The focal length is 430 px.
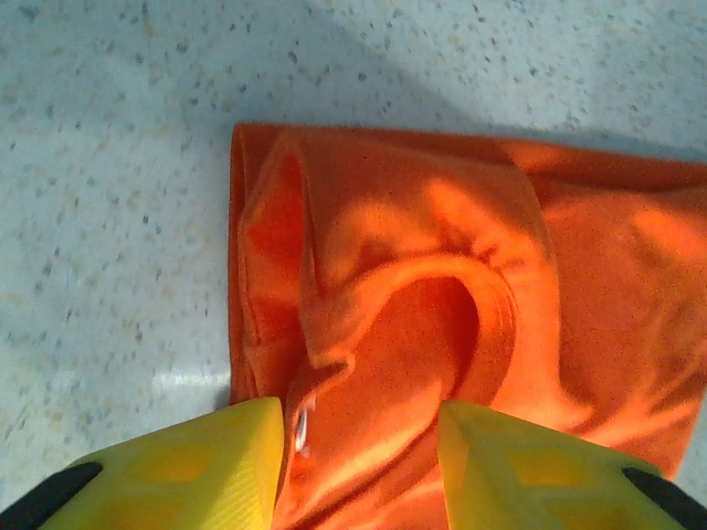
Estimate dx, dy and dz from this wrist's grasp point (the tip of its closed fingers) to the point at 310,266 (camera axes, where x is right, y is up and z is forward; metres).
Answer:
(-0.012, 0.034, 0.015)

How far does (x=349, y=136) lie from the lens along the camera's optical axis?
0.158m

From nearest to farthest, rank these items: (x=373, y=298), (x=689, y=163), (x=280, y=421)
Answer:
(x=280, y=421), (x=373, y=298), (x=689, y=163)

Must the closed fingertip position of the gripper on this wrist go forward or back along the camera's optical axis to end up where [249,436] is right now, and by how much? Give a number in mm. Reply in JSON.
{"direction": "back", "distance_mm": 21}

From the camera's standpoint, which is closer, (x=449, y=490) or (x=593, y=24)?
(x=449, y=490)

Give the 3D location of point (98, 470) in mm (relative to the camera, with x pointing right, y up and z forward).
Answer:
(-37, -30, 62)

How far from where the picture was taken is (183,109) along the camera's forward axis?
143 mm

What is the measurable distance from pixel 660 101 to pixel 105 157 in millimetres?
236

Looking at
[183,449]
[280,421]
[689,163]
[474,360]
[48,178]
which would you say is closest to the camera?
[183,449]

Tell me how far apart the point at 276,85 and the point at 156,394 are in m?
0.128

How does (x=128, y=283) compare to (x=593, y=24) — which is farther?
(x=593, y=24)

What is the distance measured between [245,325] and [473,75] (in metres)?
0.129

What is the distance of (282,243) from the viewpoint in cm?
14.1

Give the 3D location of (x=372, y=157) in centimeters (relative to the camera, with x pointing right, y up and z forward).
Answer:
(0.5, 2.9, 11.8)

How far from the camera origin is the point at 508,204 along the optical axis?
131 millimetres

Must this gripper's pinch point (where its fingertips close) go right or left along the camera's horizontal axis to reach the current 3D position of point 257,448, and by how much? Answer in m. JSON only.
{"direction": "left", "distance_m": 0.018}

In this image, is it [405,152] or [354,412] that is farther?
[354,412]

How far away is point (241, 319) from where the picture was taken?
15.6 centimetres

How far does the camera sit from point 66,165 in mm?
138

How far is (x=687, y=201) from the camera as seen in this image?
18.5cm

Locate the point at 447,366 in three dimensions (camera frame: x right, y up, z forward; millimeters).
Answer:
(38, -41, 172)

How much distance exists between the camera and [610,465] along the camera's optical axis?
63mm

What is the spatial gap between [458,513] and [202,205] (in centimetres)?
12.5

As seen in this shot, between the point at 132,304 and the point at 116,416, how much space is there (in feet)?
0.161

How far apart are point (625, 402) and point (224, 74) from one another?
0.214 m

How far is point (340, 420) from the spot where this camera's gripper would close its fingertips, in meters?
0.076

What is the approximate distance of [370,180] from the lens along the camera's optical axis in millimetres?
114
